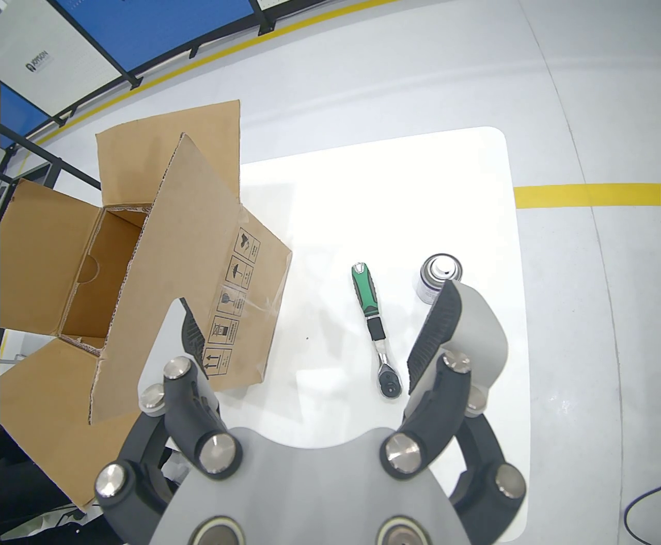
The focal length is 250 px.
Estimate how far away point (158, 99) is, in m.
1.998
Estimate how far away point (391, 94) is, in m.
1.274
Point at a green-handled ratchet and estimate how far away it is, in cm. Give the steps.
Position in the image: (389, 379)
Edge pixels: (359, 262), (393, 398)
Size in pixels = √((393 - 359)² + (398 - 262)²) = 140 px
True size ≈ 19.1 cm
Distance = focal length × true size / size in pixels = 250 × 19.1 / 140 = 34.1 cm
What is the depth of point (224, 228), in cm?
28.2
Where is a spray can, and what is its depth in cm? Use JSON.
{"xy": [439, 267], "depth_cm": 26.7}
